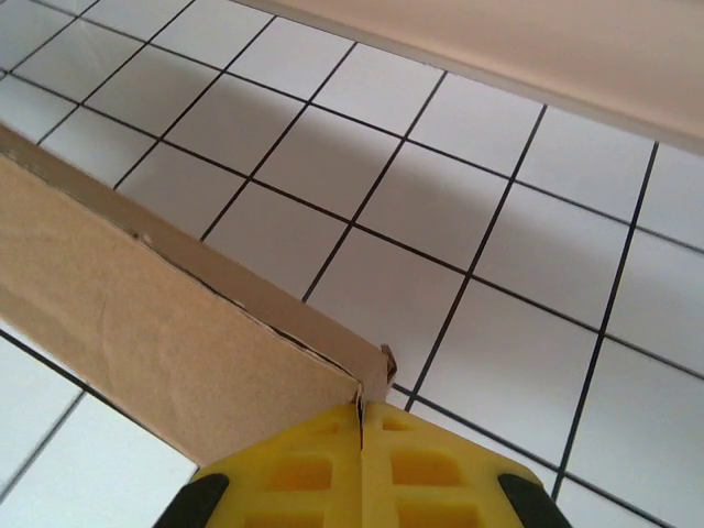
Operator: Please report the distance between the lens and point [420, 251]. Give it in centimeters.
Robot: Around 33.7cm.
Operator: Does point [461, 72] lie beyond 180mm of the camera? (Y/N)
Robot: Y
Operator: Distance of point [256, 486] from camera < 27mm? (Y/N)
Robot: N
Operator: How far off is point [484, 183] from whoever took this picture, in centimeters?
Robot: Its depth is about 36.4cm.
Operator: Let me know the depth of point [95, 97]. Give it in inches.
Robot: Maybe 16.7in.
